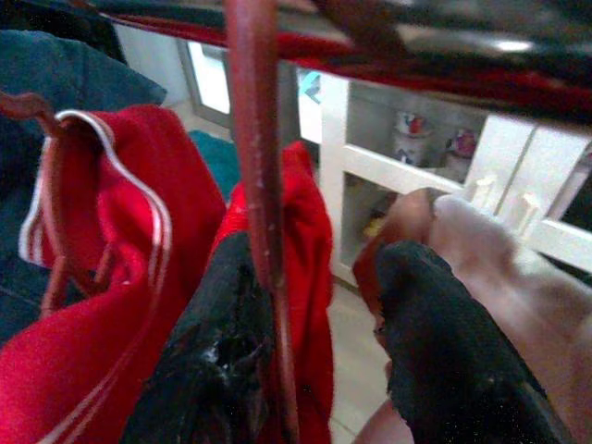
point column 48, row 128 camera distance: 143 mm
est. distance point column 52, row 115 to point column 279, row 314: 129 mm
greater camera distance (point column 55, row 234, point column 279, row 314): point column 55, row 234
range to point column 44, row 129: 143 mm
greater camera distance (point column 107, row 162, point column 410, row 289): point column 107, row 162
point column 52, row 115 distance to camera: 145 mm
